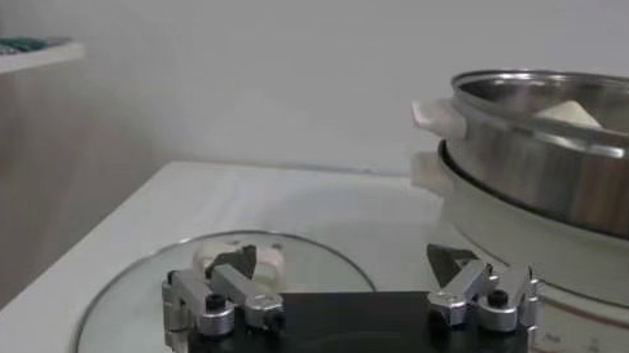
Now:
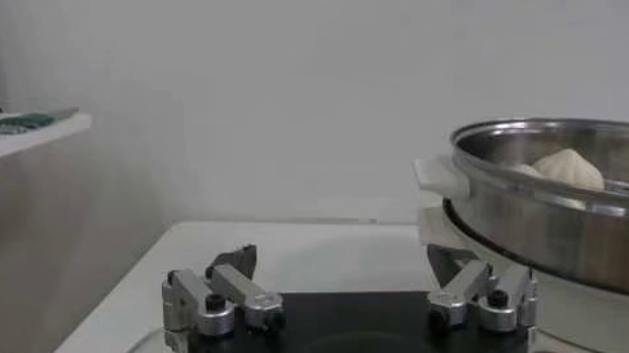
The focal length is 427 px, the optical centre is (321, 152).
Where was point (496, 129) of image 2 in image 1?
[499, 79]
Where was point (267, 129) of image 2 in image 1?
[265, 72]
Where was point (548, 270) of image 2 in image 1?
[539, 212]
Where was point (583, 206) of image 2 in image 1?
[581, 146]
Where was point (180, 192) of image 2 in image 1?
[175, 131]
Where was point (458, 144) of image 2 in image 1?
[459, 87]
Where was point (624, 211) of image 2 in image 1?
[623, 152]
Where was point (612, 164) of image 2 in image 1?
[615, 119]
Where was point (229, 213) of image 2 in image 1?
[224, 156]
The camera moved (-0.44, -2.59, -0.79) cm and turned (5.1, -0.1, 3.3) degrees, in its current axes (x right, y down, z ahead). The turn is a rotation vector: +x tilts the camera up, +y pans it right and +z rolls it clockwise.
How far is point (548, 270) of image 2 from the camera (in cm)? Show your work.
Same point in image 1: (539, 212)
Lens distortion: small
With the camera's turn undone = (539, 212) rotated by (-5.1, 0.1, -3.3) degrees = (548, 238)
Parallax in y = 238 - 270 = -32 px
Pixels from centre = 238 - 152 = 86 px
Depth = (focal length * move down - pixels from centre * move ahead) / parallax = (427 * (-2.59) - 86 * (-0.79)) / (-32) = (-1105.93 - (-67.94)) / (-32) = -1037.99 / (-32) = 32.4 cm
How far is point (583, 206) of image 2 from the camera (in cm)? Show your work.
Same point in image 1: (581, 146)
Lens distortion: small
With the camera's turn undone = (581, 146) rotated by (-5.1, 0.1, -3.3) degrees = (583, 169)
Parallax in y = 169 - 206 = -37 px
Pixels from centre = 169 - 152 = 17 px
Depth = (focal length * move down - pixels from centre * move ahead) / parallax = (427 * (-2.59) - 17 * (-0.79)) / (-37) = (-1105.93 - (-13.43)) / (-37) = -1092.5 / (-37) = 29.5 cm
